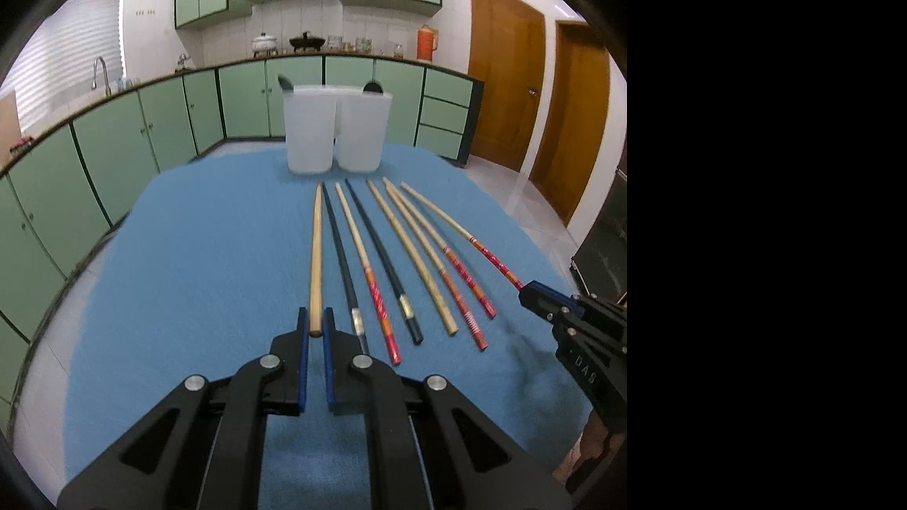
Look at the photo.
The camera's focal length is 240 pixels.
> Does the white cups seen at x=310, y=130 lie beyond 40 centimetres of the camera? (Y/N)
N.
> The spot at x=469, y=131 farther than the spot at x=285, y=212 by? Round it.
110 centimetres.
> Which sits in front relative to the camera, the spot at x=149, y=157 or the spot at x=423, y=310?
The spot at x=423, y=310.
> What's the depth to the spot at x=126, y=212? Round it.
111 centimetres.
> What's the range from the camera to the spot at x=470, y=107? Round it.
124 centimetres.
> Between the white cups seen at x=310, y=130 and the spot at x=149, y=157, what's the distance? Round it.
143 centimetres.
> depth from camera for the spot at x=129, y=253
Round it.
22 centimetres.
